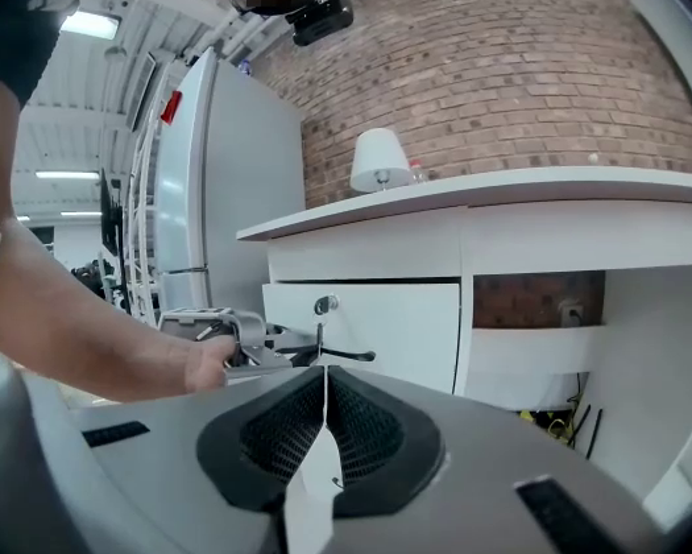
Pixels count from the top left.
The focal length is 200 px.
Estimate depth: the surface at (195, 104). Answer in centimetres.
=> 38.8 centimetres
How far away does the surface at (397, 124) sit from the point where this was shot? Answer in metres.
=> 0.699 metres
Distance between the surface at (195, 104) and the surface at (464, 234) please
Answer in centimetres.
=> 78.6 centimetres
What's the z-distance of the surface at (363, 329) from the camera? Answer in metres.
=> 0.275 metres
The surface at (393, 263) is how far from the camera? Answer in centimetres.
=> 24.9 centimetres
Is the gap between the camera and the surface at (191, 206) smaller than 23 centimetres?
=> no
